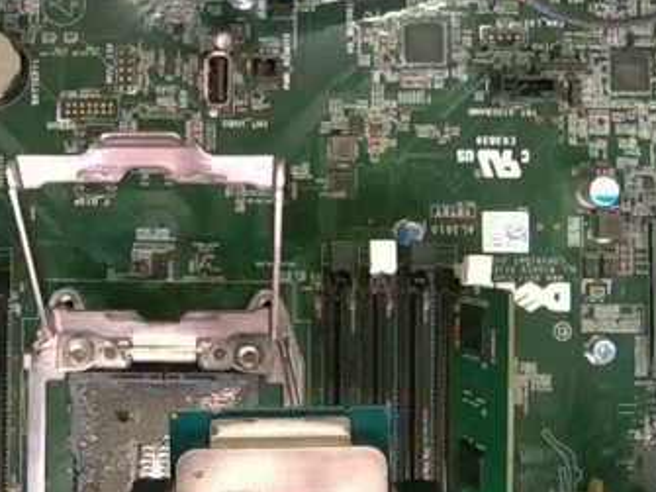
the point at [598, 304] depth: 22.7 centimeters
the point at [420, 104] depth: 22.1 centimeters
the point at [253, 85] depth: 21.5 centimeters
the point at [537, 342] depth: 22.5 centimeters
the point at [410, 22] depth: 22.1 centimeters
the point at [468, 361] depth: 20.6 centimeters
